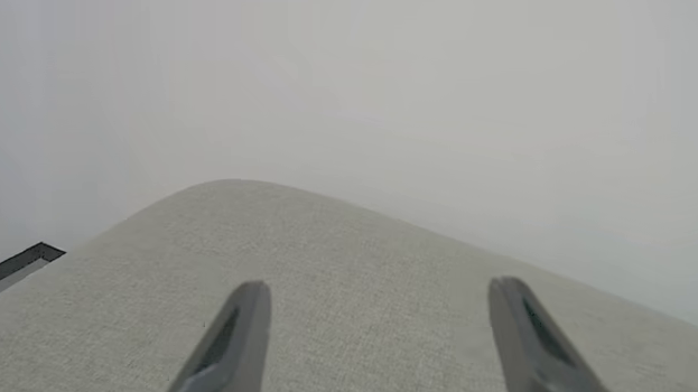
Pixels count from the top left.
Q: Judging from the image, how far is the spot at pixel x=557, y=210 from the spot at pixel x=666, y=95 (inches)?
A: about 6.1 in
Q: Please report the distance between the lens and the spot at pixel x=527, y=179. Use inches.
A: about 22.9 in
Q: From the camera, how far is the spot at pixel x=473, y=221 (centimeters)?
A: about 61.5 cm
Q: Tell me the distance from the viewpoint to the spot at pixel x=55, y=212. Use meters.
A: about 0.822 m
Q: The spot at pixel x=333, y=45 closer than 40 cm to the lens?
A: no
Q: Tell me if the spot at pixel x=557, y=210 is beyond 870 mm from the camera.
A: no
